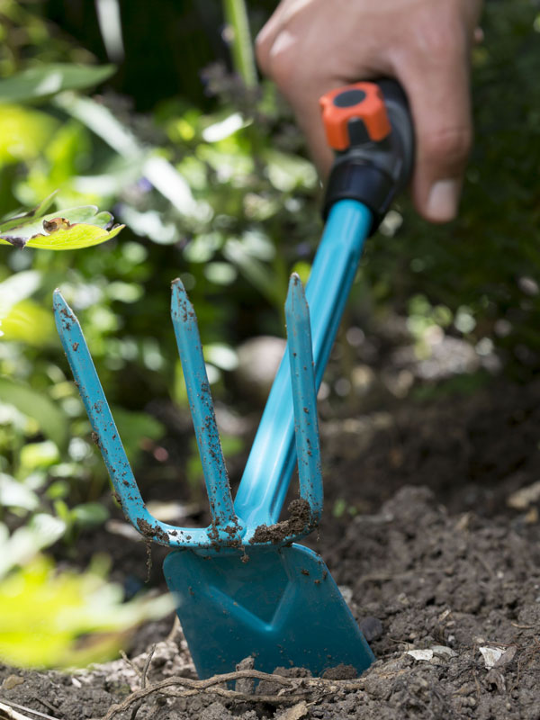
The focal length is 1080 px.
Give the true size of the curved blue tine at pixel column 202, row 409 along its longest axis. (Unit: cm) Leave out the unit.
9
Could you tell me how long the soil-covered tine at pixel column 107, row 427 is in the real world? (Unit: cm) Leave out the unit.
9
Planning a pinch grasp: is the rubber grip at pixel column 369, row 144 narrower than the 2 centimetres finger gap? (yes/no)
No.
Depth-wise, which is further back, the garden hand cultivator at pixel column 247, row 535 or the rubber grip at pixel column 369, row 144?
rubber grip
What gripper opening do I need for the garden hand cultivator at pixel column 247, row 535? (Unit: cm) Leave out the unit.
9
